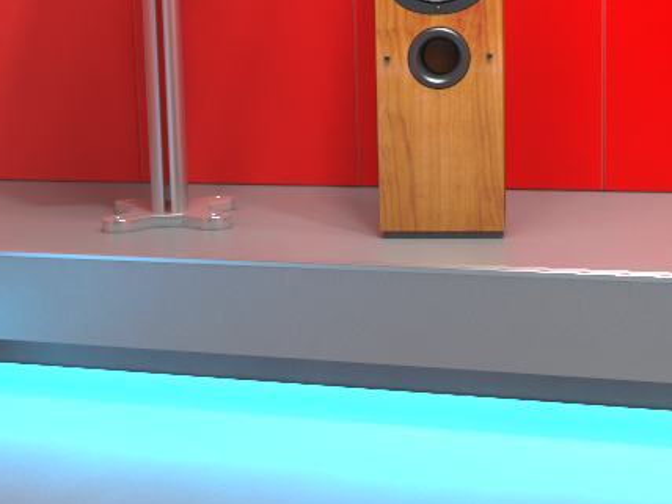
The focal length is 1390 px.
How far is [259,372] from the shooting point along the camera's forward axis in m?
2.41

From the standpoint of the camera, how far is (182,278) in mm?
2197

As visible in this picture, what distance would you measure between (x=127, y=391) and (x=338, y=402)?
366 millimetres

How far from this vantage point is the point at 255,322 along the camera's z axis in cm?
217

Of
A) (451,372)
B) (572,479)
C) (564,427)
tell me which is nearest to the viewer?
(572,479)

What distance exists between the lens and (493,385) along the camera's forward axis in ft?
7.50

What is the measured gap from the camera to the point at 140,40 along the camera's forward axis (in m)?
3.00

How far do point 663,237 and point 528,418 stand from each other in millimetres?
373

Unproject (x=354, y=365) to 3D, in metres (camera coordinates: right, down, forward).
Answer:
(0.03, 0.19, 2.35)

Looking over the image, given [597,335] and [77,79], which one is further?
[77,79]

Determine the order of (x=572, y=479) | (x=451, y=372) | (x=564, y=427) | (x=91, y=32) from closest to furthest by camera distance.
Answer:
(x=572, y=479) → (x=564, y=427) → (x=451, y=372) → (x=91, y=32)

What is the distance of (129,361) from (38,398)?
21cm

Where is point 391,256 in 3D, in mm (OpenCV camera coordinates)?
(85, 7, 2170)

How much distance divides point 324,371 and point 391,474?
46 cm

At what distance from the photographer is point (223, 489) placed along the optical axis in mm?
1894

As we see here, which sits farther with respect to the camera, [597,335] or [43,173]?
[43,173]

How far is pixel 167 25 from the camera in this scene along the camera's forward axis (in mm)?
2432

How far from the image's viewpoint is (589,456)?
6.57ft

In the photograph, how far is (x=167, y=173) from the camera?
2.58m

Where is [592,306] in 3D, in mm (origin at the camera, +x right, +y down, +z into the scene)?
(364, 77, 2011)

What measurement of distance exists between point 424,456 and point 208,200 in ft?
2.71

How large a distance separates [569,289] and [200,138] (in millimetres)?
1205

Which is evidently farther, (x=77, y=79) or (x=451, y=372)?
(x=77, y=79)
